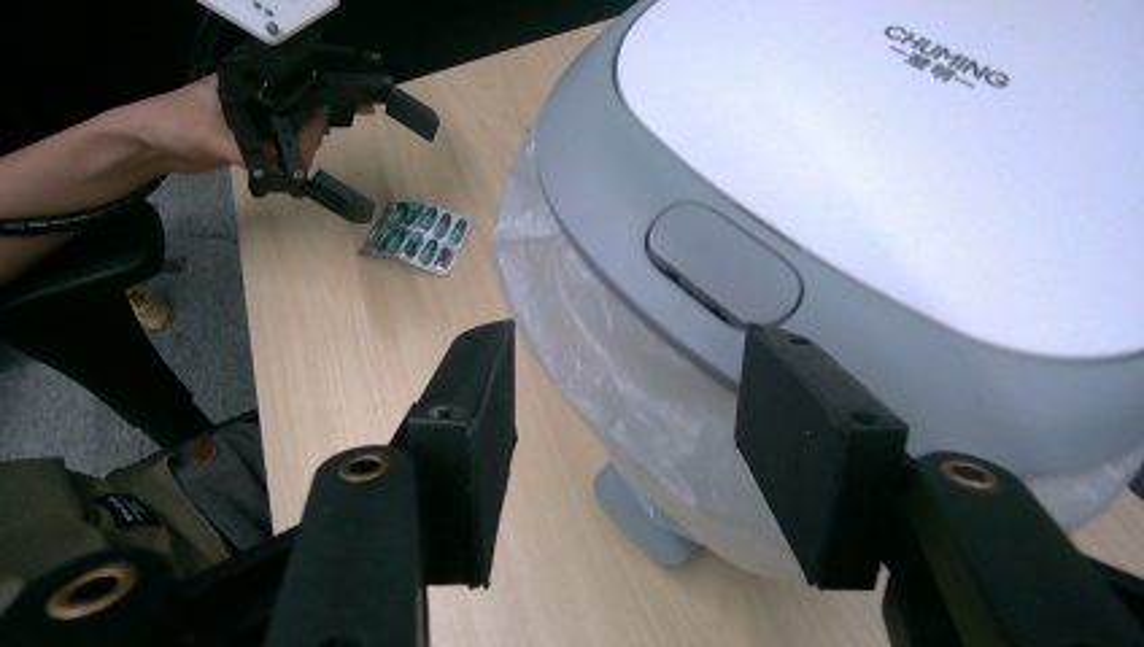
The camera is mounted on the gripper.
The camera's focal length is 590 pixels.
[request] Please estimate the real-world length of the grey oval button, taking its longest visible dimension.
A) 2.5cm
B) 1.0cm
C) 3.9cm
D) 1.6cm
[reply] C
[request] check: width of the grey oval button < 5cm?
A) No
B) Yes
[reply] B
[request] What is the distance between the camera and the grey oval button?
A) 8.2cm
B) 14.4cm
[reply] B
